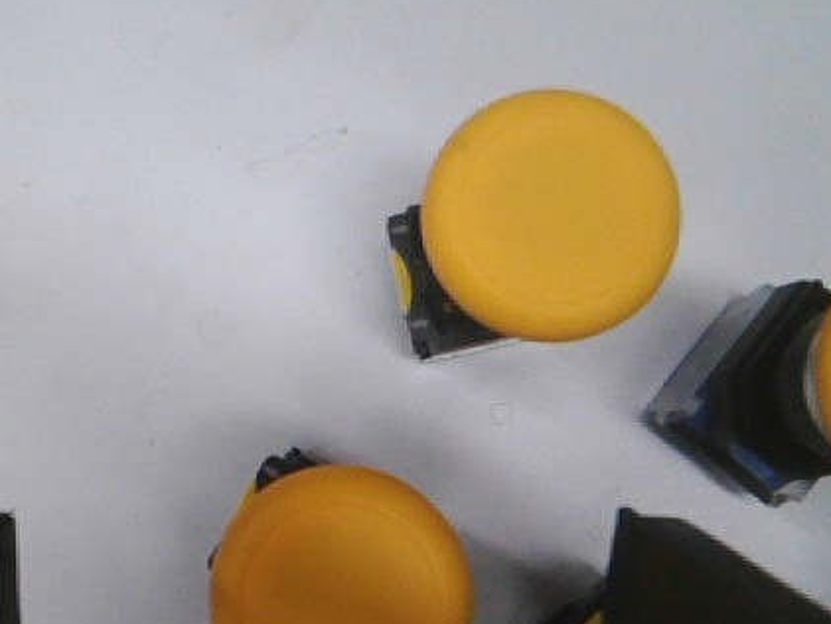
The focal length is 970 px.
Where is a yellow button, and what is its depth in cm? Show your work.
Pixel: (549, 206)
Endpoints: (421, 216), (679, 216)
Size in the image = 679 - 421 = 258 px
Real size ≈ 3.9 cm
Distance = focal length * real size / size in the image = 970 * 3.9 / 258 = 14.7 cm
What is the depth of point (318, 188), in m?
0.22
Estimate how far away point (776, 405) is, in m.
0.18
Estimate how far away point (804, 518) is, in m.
0.22
